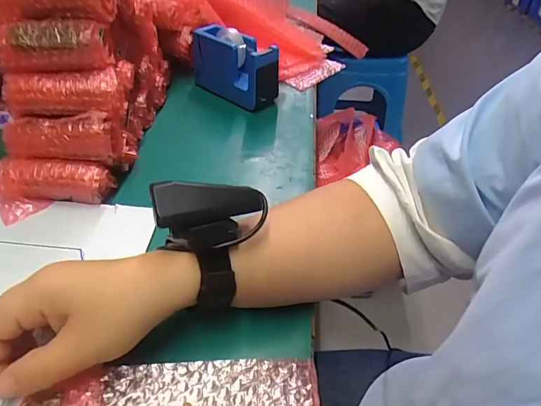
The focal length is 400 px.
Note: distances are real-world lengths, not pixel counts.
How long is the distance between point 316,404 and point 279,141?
0.309 metres

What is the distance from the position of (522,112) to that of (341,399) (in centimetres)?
33.2

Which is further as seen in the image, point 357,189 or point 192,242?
point 357,189

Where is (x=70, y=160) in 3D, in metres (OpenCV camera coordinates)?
(-0.195, -0.041, 0.379)

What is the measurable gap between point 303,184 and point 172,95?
0.859 ft

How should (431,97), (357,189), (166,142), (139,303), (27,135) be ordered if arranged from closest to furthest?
(139,303) < (357,189) < (27,135) < (166,142) < (431,97)

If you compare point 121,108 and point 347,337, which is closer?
point 121,108

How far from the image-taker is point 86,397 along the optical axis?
247mm

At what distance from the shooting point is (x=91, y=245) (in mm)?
346

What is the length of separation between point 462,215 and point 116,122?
0.318 m

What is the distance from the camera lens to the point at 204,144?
1.583 ft

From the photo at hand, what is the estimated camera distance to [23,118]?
0.368m

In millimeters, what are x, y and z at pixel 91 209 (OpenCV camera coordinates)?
(-175, 6, 382)

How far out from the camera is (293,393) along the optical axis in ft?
0.859

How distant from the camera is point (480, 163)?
10.78 inches

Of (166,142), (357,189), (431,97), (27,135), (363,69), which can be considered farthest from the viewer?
(431,97)

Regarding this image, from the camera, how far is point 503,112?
0.272 meters

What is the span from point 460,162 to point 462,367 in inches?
5.24

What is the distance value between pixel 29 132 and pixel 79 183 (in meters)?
0.067

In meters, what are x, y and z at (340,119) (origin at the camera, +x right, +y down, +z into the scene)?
(0.212, -0.254, 1.232)

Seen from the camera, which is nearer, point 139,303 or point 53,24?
point 139,303

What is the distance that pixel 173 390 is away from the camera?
258mm

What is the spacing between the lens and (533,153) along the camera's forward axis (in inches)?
9.61
